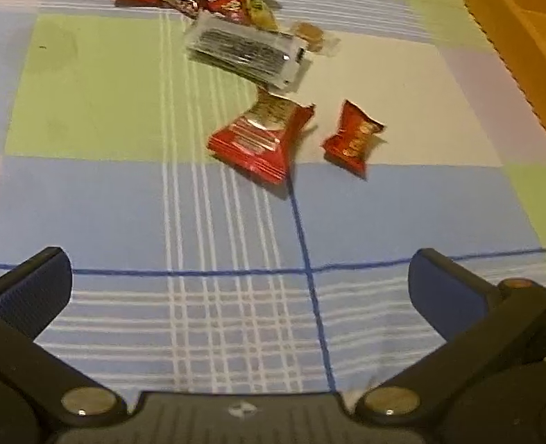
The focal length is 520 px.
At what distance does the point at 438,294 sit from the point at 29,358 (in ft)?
0.307

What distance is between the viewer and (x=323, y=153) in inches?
13.47

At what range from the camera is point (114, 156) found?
0.998ft

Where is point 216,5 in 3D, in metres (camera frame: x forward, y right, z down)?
(0.389, -0.045, -0.172)

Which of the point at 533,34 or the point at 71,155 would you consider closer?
the point at 71,155

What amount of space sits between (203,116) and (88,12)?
0.466 ft

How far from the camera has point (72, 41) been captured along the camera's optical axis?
1.152 ft

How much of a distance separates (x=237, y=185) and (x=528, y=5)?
46.0 cm

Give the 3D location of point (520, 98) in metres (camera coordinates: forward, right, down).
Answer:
(0.432, 0.231, -0.105)

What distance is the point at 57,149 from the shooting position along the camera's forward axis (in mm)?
296

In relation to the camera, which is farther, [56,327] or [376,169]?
[376,169]

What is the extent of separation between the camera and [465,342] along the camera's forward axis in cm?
7.9

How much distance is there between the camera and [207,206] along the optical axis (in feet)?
0.985

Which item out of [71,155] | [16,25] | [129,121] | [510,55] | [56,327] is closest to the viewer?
[56,327]

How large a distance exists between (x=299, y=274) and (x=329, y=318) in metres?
0.031

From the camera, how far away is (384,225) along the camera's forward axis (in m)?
0.319

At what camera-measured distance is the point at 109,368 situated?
235 millimetres

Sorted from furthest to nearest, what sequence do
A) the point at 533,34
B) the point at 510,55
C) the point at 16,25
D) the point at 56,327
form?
the point at 510,55 > the point at 533,34 > the point at 16,25 > the point at 56,327

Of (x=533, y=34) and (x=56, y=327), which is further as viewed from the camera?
(x=533, y=34)

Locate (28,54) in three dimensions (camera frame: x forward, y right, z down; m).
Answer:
(0.332, -0.177, -0.116)

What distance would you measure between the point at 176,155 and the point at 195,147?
14 millimetres

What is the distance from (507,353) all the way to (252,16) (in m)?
0.364

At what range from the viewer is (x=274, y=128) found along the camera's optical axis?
0.308m
